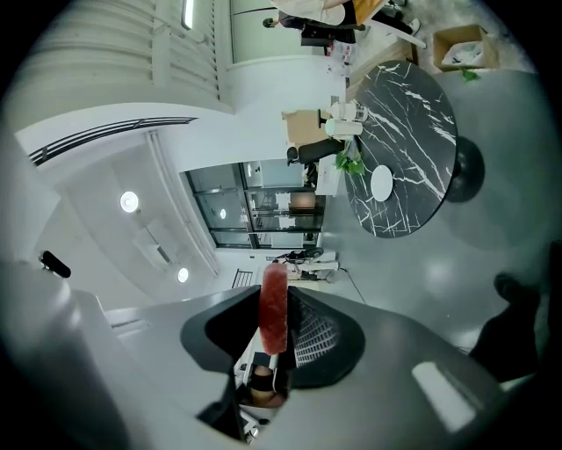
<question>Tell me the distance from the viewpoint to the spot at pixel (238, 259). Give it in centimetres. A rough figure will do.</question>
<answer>580</answer>
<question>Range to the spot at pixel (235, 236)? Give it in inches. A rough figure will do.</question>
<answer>216</answer>
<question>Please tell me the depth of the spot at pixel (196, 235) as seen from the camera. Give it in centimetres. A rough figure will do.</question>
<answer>471</answer>
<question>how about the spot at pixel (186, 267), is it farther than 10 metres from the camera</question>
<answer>no</answer>
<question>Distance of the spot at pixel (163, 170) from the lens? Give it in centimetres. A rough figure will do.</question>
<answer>309</answer>
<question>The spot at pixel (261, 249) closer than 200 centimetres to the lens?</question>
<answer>no</answer>
